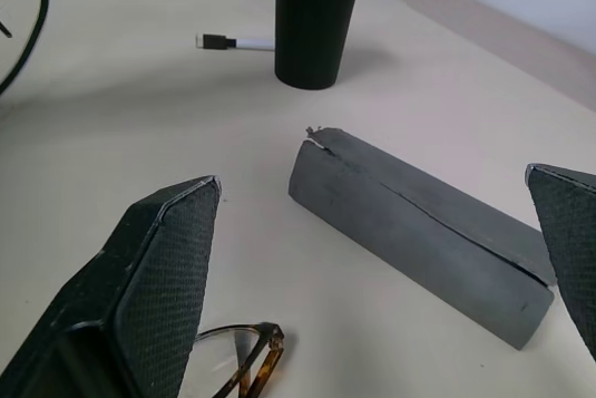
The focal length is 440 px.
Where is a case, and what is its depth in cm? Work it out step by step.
Position in the image: (424, 231)
Endpoints: (303, 140), (550, 305)
Span in the image = sqrt((550 - 303)**2 + (305 - 140)**2) = 297 px
Real span ~ 14.8 cm
Depth = focal length * real span / span in the image = 440 * 14.8 / 297 = 21.9 cm
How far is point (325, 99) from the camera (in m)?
0.387
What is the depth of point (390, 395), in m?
0.177
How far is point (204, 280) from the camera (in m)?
0.090
